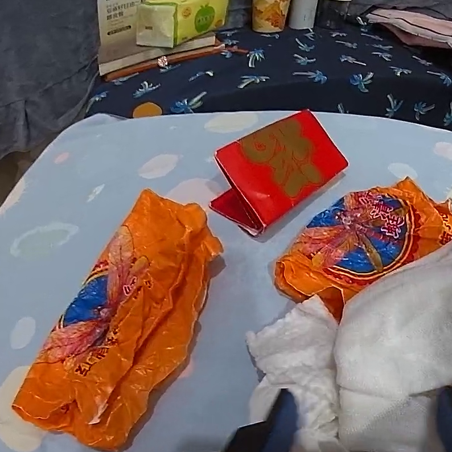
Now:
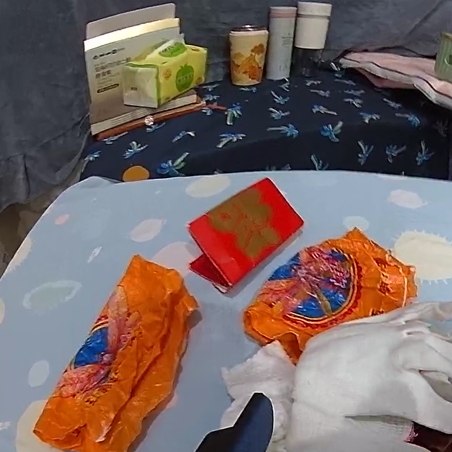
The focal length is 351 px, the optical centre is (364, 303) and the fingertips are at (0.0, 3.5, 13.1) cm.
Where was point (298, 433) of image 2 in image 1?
[348, 415]
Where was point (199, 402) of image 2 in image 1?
[220, 371]
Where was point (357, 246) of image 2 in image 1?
[411, 194]
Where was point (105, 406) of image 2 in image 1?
[101, 377]
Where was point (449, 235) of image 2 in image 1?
out of view
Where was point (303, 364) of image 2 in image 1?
[350, 324]
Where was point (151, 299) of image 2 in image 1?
[164, 240]
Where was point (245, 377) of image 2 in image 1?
[277, 343]
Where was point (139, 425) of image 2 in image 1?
[145, 401]
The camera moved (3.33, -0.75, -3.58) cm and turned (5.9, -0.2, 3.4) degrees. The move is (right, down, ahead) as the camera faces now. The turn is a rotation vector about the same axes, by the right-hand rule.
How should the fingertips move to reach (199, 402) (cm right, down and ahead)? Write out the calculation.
Match in image 1: (220, 371)
Lens distortion: too large to triangulate
Depth ~ 18.3 cm
Right of the camera ~ -9.6 cm
Down from the camera ~ 5.8 cm
Offset = (right, down, depth) - fingertips = (-9.6, 5.8, 18.3) - (0.0, 3.5, 13.1) = (-9.6, 2.3, 5.2) cm
Between the fingers? no
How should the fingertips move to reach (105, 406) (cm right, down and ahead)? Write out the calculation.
Match in image 1: (101, 377)
Lens distortion: too large to triangulate
Depth ~ 14.4 cm
Right of the camera ~ -13.9 cm
Down from the camera ~ 5.6 cm
Offset = (right, down, depth) - fingertips = (-13.9, 5.6, 14.4) - (0.0, 3.5, 13.1) = (-13.9, 2.1, 1.3) cm
Between the fingers? no
